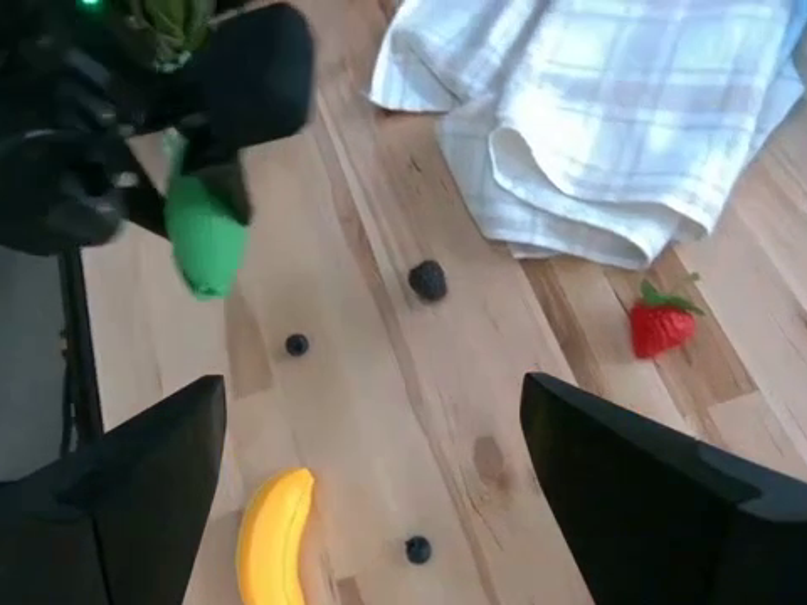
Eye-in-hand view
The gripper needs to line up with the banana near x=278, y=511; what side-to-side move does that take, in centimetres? 4.0cm left.
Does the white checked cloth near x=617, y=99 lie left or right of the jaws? Right.
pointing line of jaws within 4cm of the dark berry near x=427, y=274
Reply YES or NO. NO.
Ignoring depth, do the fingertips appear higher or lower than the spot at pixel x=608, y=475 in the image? Higher.
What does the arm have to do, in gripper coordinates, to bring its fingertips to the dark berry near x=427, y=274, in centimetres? 5.3cm right, then 5.2cm down, then 24.1cm forward.
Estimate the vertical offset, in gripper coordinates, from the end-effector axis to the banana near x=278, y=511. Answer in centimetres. 17.1cm down.
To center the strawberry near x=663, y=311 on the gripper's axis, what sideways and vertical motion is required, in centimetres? 17.5cm right, then 5.5cm down.
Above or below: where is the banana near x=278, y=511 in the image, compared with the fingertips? Below.
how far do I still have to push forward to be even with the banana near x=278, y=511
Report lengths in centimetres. ~15.9cm.
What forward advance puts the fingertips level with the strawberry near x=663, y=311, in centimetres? ~18.4cm.
